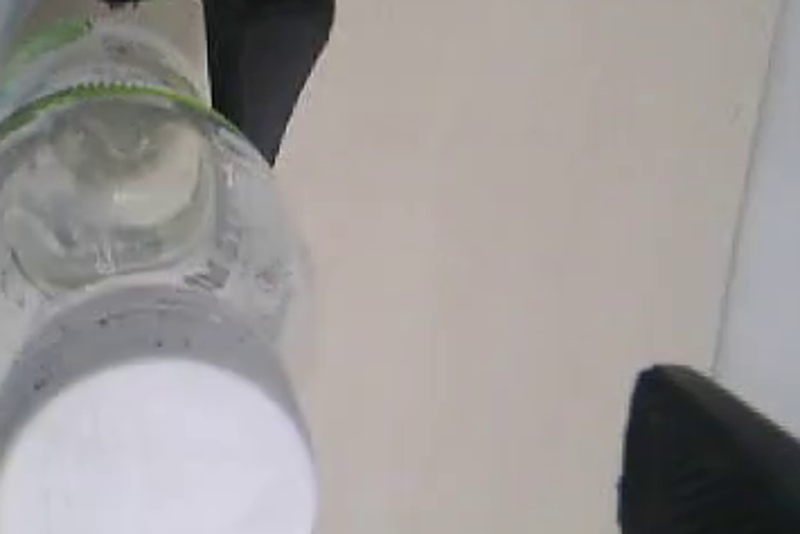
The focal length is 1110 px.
Measured at the fingertips, my distance to the cap at 152,501 is 24 millimeters.
